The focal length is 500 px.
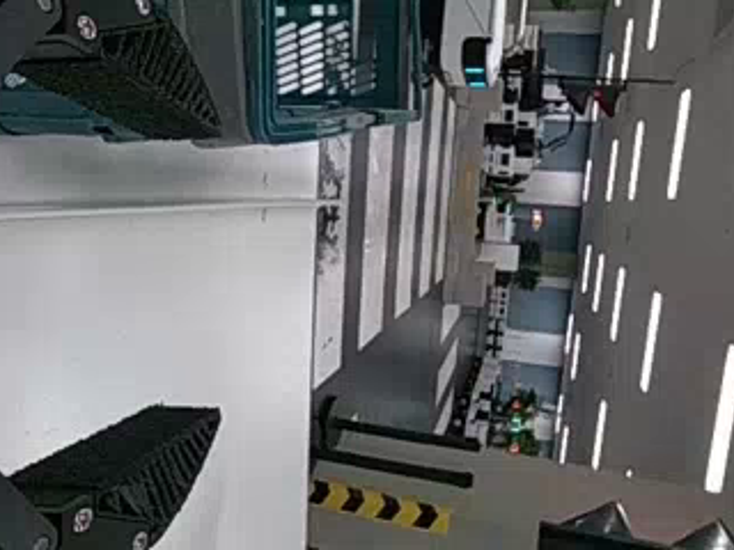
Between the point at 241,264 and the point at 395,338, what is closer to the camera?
the point at 241,264

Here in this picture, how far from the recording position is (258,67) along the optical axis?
22.0 cm

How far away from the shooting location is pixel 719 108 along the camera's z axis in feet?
14.70

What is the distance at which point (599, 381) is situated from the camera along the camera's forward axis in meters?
8.64

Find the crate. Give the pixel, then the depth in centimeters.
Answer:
(329, 124), 29.4 centimeters

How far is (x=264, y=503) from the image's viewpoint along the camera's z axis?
0.62 m

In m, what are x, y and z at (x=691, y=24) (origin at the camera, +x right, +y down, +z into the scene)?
(3.850, -2.989, 5.584)

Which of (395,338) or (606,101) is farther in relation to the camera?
(606,101)

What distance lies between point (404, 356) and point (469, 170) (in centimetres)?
353.3

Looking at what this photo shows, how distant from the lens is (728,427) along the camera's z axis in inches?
140.06

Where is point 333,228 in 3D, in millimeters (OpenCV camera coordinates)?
(-177, -258, 2751)

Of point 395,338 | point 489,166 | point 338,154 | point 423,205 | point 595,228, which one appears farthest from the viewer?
point 595,228

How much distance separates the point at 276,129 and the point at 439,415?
7.83 meters

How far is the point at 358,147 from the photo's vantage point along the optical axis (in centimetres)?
298.6

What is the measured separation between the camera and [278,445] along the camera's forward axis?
2.091 feet

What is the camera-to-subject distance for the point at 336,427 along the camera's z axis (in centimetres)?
295.6

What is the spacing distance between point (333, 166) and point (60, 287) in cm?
240.4

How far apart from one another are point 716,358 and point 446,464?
2.70m
